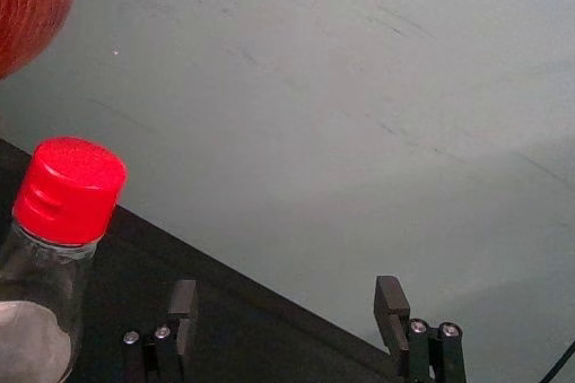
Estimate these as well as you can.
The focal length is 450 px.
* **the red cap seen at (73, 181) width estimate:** 2.6 cm
